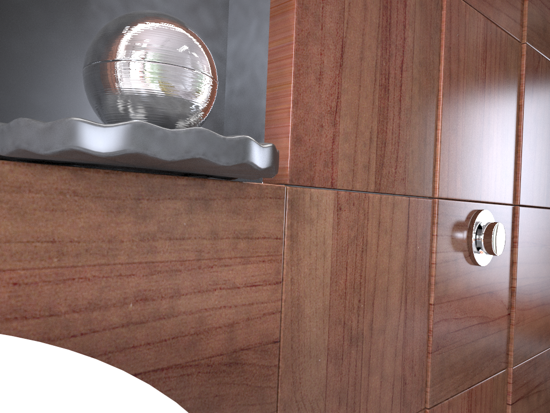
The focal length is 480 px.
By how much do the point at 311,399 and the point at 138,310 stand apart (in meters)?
0.25

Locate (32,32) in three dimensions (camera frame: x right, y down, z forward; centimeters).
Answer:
(-22, -16, 43)

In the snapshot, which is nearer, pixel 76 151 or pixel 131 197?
pixel 76 151

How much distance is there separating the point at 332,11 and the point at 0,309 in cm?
44

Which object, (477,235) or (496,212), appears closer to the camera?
(477,235)

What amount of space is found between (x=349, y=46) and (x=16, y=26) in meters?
0.35

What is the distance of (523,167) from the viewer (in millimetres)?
939

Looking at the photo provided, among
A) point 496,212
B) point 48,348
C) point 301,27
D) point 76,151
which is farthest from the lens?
point 496,212

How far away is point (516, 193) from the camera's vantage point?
935 mm

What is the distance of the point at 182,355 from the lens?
0.42 metres

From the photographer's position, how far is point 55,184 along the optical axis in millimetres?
338

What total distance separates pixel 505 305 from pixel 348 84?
0.60m

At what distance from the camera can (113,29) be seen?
0.34 meters

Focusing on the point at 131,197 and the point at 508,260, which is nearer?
the point at 131,197

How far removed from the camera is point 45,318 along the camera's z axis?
1.10 ft

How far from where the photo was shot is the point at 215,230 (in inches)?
17.2

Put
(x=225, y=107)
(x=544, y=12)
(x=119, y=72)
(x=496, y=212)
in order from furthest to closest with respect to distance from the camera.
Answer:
(x=544, y=12) > (x=496, y=212) > (x=225, y=107) > (x=119, y=72)

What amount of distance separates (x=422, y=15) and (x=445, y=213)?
293 mm

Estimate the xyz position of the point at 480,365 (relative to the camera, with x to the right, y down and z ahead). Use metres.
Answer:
(0.36, 0.28, 0.84)

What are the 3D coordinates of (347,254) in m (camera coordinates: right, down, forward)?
(0.09, 0.06, 0.57)

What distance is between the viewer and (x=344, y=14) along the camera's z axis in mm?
558

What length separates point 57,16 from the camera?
0.45 metres

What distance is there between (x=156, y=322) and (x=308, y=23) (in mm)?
345
